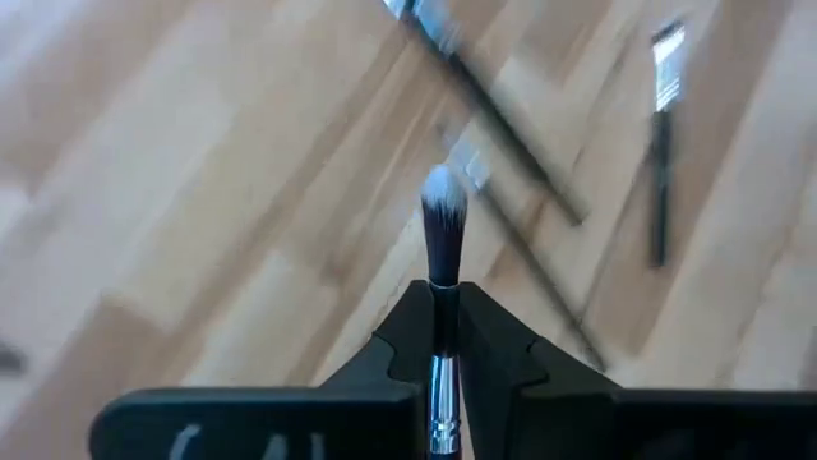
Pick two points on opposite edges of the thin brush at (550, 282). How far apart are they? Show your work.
True size ≈ 13.0 cm
Opposite edges: (450, 134), (606, 363)
Apparent size = sqrt((606 - 450)^2 + (363 - 134)^2) = 277 px
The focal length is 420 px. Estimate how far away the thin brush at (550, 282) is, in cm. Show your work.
Distance from the camera = focal length * true size / apparent size = 420 * 13.0 / 277 = 19.7 cm
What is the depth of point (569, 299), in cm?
19.3
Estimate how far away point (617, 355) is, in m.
0.195
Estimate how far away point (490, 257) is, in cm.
18.9
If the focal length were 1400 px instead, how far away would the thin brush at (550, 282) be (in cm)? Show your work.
Distance from the camera = focal length * true size / apparent size = 1400 * 13.0 / 277 = 65.7 cm
